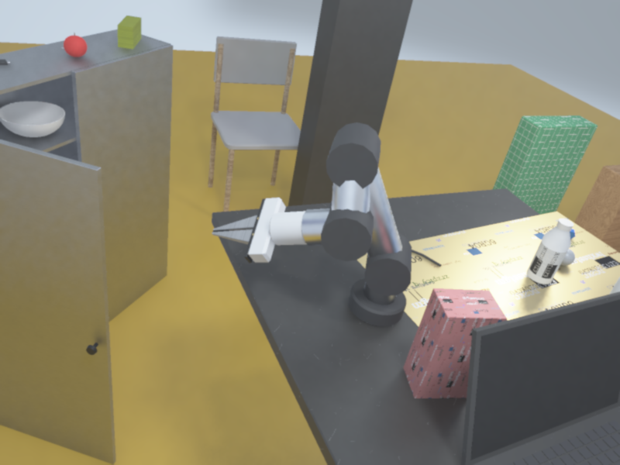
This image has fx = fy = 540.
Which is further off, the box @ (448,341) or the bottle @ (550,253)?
The bottle.

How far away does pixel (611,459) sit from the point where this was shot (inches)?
Roughly 31.7 in.

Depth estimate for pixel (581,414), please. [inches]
Roughly 33.6 in.

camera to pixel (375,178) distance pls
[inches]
Roughly 34.0 in.

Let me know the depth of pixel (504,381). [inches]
Roughly 29.5 in.

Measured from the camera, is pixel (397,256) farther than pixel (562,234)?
No.

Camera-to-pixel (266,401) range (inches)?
Roughly 77.2 in.

